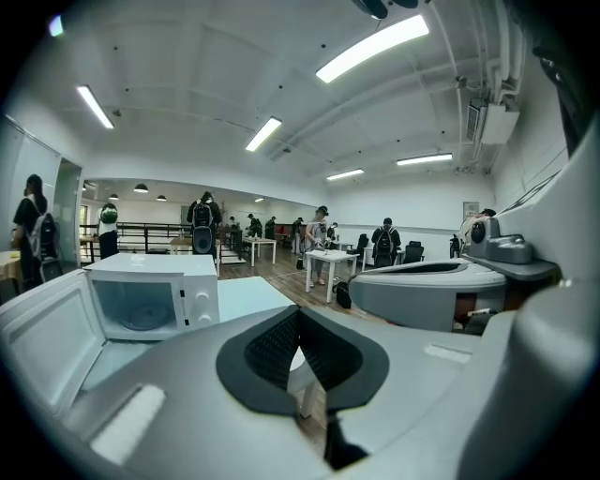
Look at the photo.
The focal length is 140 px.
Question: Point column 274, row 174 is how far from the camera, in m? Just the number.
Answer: 4.43

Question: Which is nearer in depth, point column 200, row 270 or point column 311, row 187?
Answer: point column 200, row 270

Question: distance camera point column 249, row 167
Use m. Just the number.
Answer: 3.91

